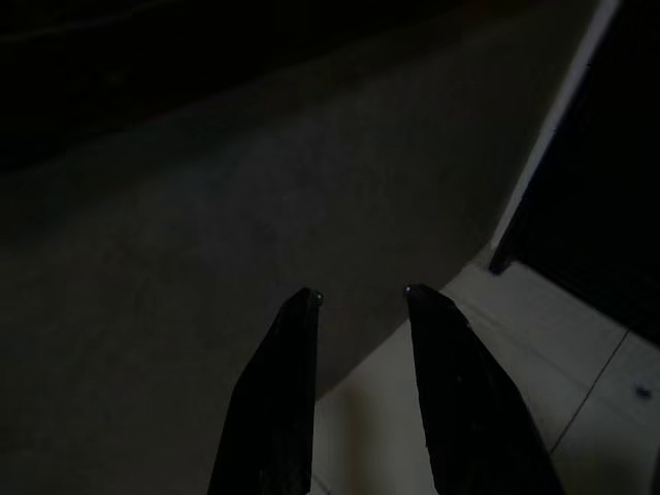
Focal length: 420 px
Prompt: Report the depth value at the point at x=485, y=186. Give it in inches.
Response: I'd estimate 31.8 in.

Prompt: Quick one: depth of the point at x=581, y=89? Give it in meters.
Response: It's about 0.799 m away.

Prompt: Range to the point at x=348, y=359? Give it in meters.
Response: About 0.802 m from the camera.

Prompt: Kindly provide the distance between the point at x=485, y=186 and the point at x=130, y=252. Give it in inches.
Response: The distance is about 27.2 in.

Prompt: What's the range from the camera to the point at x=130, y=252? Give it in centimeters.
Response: It's about 28.4 cm away.

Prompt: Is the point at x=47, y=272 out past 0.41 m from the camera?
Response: no

